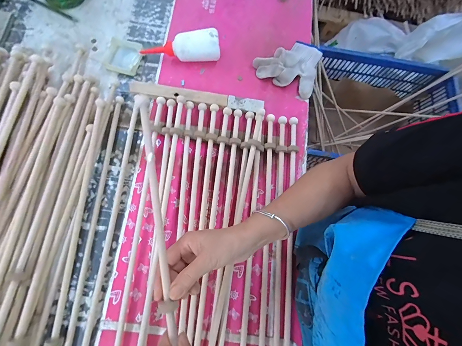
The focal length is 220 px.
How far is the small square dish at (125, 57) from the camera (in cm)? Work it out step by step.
Endpoints: (105, 54), (139, 64)
True size ≈ 8.2 cm
Apparent size = √((139 − 105)² + (64 − 54)²) = 35 px
Depth = focal length × true size / apparent size = 220 × 8.2 / 35 = 51.5 cm
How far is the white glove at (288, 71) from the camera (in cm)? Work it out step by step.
Endpoints: (253, 60), (313, 89)
True size ≈ 15.5 cm
Apparent size = √((313 − 253)² + (89 − 60)²) = 67 px
Depth = focal length × true size / apparent size = 220 × 15.5 / 67 = 50.9 cm
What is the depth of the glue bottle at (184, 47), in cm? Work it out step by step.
Endpoints: (139, 52), (219, 43)
True size ≈ 18.0 cm
Apparent size = √((219 − 139)² + (52 − 43)²) = 81 px
Depth = focal length × true size / apparent size = 220 × 18.0 / 81 = 48.9 cm
